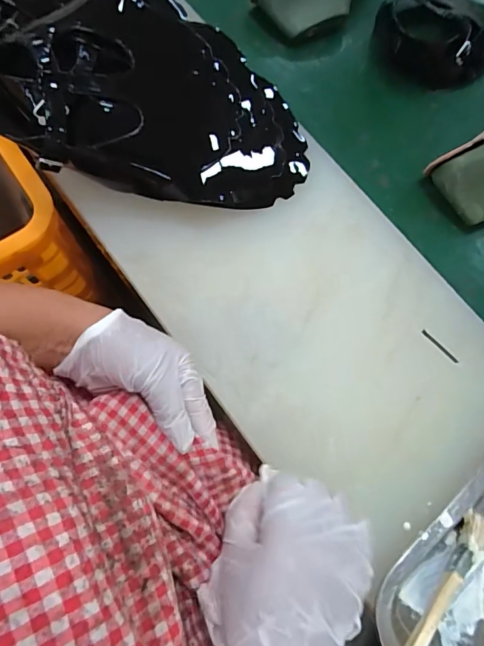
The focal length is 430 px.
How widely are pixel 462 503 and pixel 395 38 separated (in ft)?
1.77

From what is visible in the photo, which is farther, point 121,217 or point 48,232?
point 48,232

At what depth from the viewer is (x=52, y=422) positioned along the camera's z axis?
239mm

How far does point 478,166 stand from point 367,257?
7.65 inches

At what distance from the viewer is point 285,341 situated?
38.6 cm

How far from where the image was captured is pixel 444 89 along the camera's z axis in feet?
1.79

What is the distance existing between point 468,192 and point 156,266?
360 millimetres

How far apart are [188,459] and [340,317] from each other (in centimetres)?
18.0

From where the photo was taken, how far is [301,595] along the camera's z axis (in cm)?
25.3

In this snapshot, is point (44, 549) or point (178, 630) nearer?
point (44, 549)

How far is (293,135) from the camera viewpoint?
436 mm

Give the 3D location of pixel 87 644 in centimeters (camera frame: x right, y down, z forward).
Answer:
(-6.0, 12.5, 18.7)

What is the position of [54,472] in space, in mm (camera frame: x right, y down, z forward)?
(-86, 68, 214)

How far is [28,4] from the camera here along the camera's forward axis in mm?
390

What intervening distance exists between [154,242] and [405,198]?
30.8cm

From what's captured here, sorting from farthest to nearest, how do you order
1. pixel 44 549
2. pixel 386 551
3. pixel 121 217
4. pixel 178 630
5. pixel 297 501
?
pixel 121 217, pixel 386 551, pixel 297 501, pixel 178 630, pixel 44 549

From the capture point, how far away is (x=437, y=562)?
13.81 inches

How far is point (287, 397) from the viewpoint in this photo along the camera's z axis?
0.38 m

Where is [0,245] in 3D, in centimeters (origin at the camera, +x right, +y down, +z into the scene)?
(-23.9, -8.0, 44.3)

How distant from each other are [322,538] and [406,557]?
0.12 m

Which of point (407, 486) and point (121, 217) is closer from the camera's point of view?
point (407, 486)

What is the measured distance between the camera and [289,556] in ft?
0.85

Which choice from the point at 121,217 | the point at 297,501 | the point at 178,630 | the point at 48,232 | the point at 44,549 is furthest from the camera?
the point at 48,232
